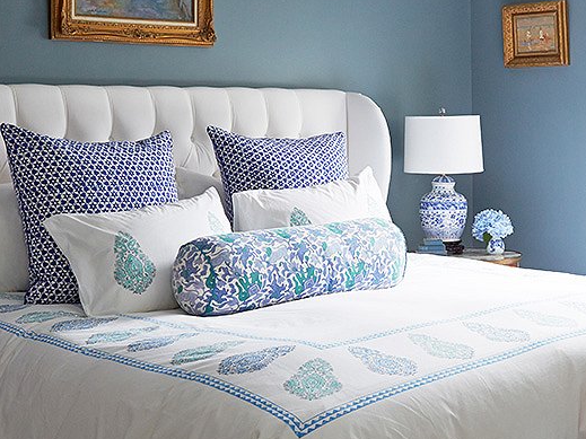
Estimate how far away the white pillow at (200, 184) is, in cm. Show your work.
Edge pixels: (176, 183), (221, 183)
Actual span ≈ 16.9 cm
Apparent span = 221 - 176 = 45 px
Focal length ≈ 1110 px
Depth = focal length × actual span / apparent span = 1110 × 16.9 / 45 = 416.9 cm
